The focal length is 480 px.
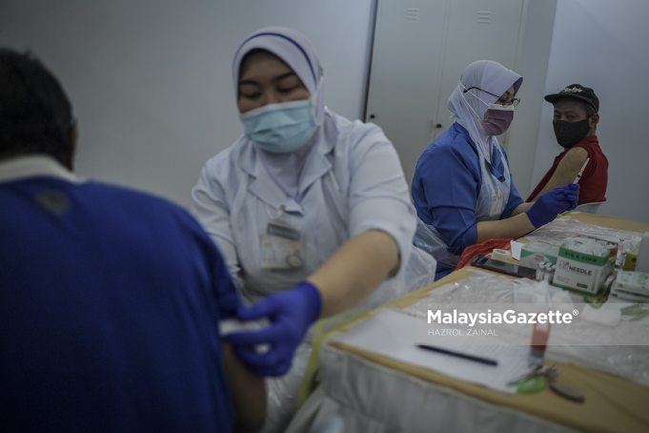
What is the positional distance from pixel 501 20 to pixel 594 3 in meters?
0.92

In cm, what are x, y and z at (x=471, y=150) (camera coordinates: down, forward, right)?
(-28, 204, 63)

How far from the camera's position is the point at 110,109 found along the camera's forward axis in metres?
1.91

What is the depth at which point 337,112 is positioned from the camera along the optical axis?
4004 mm

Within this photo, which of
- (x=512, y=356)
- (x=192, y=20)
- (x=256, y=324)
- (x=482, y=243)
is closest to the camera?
(x=512, y=356)

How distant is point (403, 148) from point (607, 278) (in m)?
3.00

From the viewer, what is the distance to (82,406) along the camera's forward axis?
59 cm

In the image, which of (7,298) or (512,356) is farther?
(512,356)

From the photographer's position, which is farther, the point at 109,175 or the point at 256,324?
the point at 109,175

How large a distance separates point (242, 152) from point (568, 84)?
12.4ft

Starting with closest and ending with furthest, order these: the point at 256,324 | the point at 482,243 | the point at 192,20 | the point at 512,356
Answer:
1. the point at 512,356
2. the point at 256,324
3. the point at 482,243
4. the point at 192,20

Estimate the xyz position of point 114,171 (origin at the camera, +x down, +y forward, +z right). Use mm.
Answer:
(-187, 1972, -866)

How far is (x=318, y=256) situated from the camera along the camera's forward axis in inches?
48.0

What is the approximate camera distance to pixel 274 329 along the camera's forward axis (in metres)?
0.73

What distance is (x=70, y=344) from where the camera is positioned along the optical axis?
22.5 inches

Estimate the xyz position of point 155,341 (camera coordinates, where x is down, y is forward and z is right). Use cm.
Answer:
(16, 60, -21)

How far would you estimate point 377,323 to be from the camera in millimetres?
1007

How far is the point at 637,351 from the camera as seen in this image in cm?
99

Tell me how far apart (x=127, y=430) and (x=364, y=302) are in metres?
0.75

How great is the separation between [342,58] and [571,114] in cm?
185

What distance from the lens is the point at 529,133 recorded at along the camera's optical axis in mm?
4293

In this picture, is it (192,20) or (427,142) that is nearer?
(192,20)

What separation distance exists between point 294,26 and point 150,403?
2.92 meters
